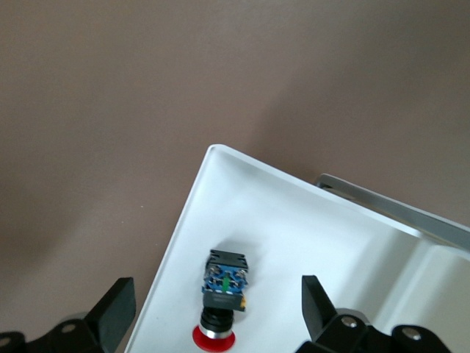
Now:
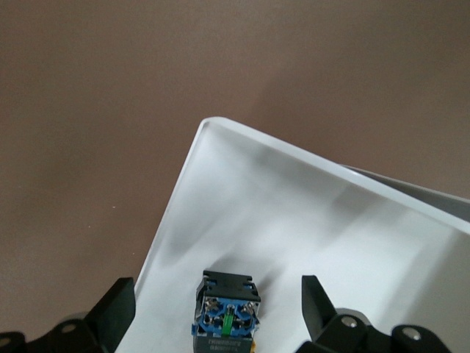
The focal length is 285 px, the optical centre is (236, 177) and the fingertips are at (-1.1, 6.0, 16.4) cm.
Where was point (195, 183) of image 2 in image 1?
[205, 190]
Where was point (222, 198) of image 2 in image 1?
[226, 201]
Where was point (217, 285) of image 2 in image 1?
[219, 258]
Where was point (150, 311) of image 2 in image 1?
[172, 278]
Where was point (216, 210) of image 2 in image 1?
[220, 210]
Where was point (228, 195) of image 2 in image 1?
[230, 199]
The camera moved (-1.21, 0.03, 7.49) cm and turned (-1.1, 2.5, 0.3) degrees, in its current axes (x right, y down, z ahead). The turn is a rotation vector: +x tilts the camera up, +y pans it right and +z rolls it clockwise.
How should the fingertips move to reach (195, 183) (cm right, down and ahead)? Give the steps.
In image 1: (205, 190)
Lens distortion: small
Corrected for the turn = (205, 190) rotated by (1.1, -2.5, -0.3) degrees = (192, 185)
Disparity in x = 192 - 195 = -3 px, too small to triangulate
Depth: about 16.7 cm
Right of the camera = (x - centre x) * depth / focal length = (195 - 236) * 16.7 / 285 = -2.4 cm
Down from the camera = (y - centre y) * depth / focal length = (183 - 177) * 16.7 / 285 = 0.4 cm
Offset = (right, down, depth) - fingertips = (-2.4, 0.4, 16.7) - (-1.1, 6.0, 16.4) = (-1.3, -5.6, 0.3) cm
Between the fingers? no
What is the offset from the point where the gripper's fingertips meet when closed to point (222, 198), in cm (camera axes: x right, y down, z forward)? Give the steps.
In image 1: (226, 201)
Lens distortion: small
Corrected for the turn = (226, 201) rotated by (1.1, -2.5, -0.3) degrees = (214, 196)
Disparity in x = 214 - 222 = -8 px, too small to triangulate
Depth: about 17.0 cm
Right of the camera = (x - centre x) * depth / focal length = (222 - 236) * 17.0 / 285 = -0.8 cm
Down from the camera = (y - centre y) * depth / focal length = (198 - 177) * 17.0 / 285 = 1.3 cm
Offset = (right, down, depth) - fingertips = (-0.8, 1.3, 17.0) - (-1.1, 6.0, 16.4) = (0.3, -4.7, 0.6) cm
Between the fingers? no
